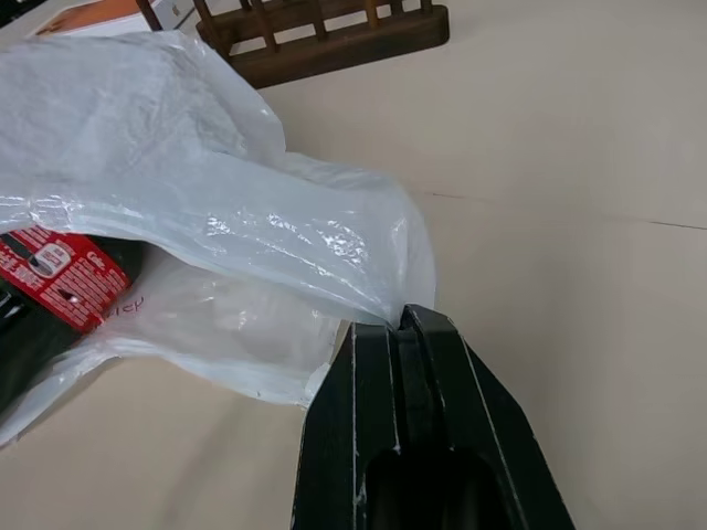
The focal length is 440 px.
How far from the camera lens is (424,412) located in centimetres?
6.5

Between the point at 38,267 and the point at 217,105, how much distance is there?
9.0cm

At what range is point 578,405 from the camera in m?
0.125

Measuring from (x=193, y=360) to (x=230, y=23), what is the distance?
29.8 centimetres

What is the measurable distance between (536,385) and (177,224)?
0.112m

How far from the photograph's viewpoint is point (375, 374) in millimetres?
68

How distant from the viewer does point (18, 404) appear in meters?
0.169

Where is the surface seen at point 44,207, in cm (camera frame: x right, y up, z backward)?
(-8.6, 1.6, -12.3)

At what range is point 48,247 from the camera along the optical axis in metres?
0.160

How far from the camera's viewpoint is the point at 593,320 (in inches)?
5.53

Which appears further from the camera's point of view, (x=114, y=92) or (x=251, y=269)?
(x=114, y=92)

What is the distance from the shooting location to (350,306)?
94 millimetres

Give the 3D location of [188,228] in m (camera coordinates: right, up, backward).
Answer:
(-0.039, 0.009, -0.108)

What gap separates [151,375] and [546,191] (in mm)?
171

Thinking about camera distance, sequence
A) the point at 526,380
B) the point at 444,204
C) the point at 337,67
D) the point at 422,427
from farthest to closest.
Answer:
the point at 337,67 → the point at 444,204 → the point at 526,380 → the point at 422,427

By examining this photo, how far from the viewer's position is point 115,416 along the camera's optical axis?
0.158m

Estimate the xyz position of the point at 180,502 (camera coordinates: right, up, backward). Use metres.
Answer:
(-0.051, -0.074, -0.133)

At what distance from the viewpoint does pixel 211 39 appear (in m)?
0.326

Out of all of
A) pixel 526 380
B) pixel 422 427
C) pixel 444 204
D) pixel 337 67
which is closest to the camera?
pixel 422 427

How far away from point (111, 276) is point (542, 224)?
0.552ft

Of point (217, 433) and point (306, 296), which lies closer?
point (306, 296)

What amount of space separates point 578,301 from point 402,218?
80 millimetres

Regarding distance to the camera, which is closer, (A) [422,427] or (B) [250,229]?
(A) [422,427]
